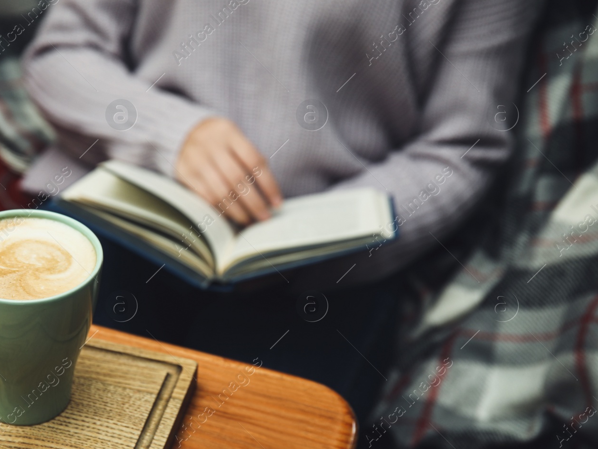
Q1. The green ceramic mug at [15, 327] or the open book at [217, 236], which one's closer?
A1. The green ceramic mug sits closer.

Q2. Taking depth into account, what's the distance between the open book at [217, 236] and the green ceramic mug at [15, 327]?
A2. Roughly 24.7 cm.

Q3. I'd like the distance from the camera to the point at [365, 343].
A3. About 74.8 cm.

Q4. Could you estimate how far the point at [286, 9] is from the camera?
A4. I'd estimate 76.9 cm.

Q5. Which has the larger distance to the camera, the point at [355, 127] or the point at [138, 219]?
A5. The point at [355, 127] is further.

